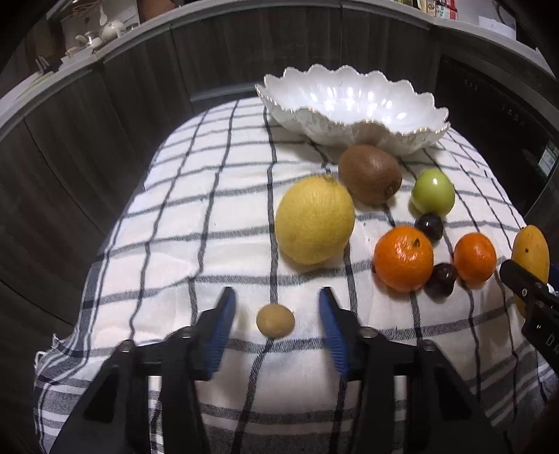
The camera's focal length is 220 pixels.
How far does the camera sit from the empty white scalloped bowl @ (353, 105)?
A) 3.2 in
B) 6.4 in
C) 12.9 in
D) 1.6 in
C
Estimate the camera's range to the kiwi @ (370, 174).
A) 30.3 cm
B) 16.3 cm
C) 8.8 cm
B
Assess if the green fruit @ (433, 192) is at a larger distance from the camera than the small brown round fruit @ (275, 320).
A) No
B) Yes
B
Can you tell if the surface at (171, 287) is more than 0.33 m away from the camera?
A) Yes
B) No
B
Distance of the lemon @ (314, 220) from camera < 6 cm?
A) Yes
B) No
B
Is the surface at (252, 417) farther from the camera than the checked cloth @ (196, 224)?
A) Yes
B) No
B
